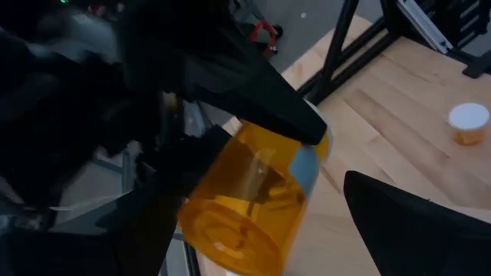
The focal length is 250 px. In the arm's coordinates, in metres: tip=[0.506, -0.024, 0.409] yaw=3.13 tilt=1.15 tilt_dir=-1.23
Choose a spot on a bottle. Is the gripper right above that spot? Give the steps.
Bottle: at (268, 168)
Where the gripper would land: (270, 183)
Error right in the image: about 0.009 m
Error up in the image: about -0.004 m
Image right, in the arm's axes = (cos(yaw), sin(yaw)) = (cos(3.13), sin(3.13)) = (-1.000, 0.012)
Image up, in the arm's axes = (-sin(yaw), cos(yaw)) = (-0.012, -1.000)
Move = error right * image right + error up * image up = 0.009 * (-1.000, 0.012) + (-0.004) * (-0.012, -1.000) = (-0.009, 0.004) m
New position = tip + move = (0.506, -0.024) + (-0.009, 0.004) = (0.497, -0.020) m
Length of the move = sqrt((-0.009)^2 + 0.004^2) = 0.010 m
Lined up (within 0.02 m)? 0.010 < 0.02, so yes
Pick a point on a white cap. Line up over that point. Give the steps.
White cap: at (469, 114)
Where the gripper would land: (270, 183)
Error right in the image: about 0.154 m
Error up in the image: about 0.206 m
Image right, in the arm's axes = (cos(yaw), sin(yaw)) = (cos(3.13), sin(3.13)) = (-1.000, 0.012)
Image up, in the arm's axes = (-sin(yaw), cos(yaw)) = (-0.012, -1.000)
Move = error right * image right + error up * image up = 0.154 * (-1.000, 0.012) + 0.206 * (-0.012, -1.000) = (-0.156, -0.204) m
New position = tip + move = (0.506, -0.024) + (-0.156, -0.204) = (0.350, -0.228) m
Length of the move = sqrt((-0.156)^2 + (-0.204)^2) = 0.257 m
Lined up before moving (within 0.02 m)? 0.257 >= 0.02, so no
